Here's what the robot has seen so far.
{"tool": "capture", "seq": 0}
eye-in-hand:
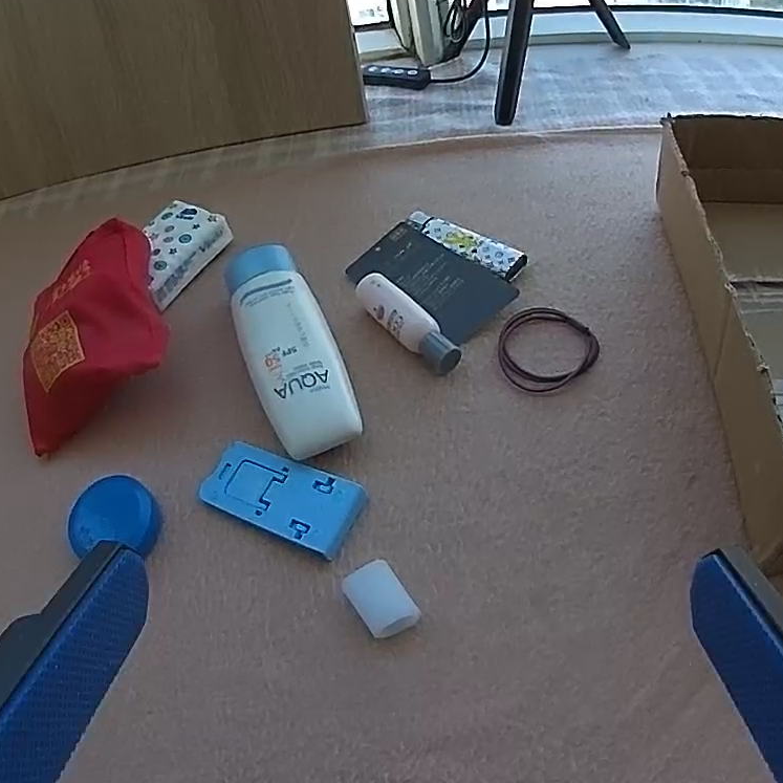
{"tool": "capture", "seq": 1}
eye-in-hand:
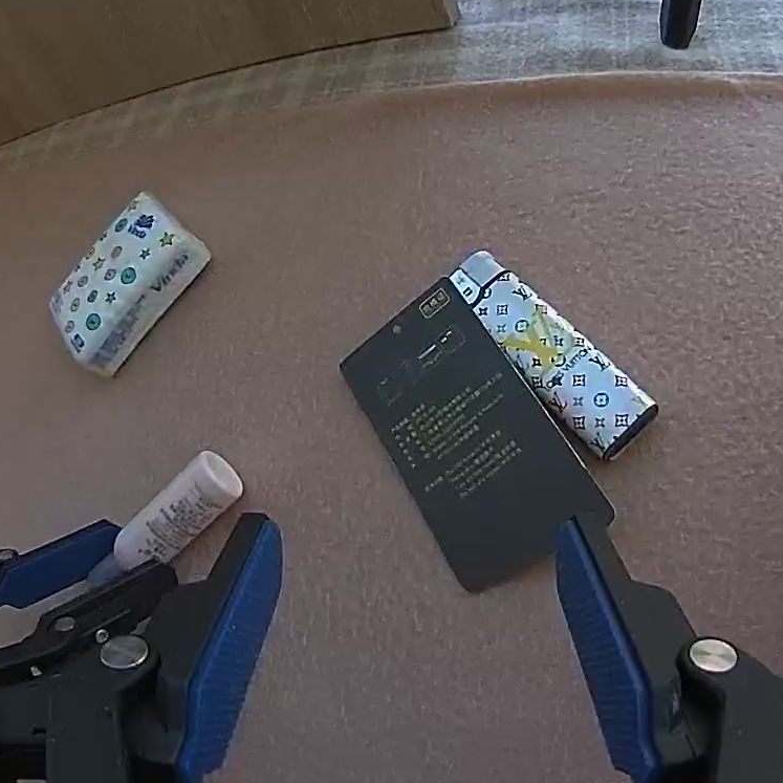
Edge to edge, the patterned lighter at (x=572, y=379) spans 2.2 centimeters.
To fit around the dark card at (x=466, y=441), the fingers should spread 4.9 centimeters.
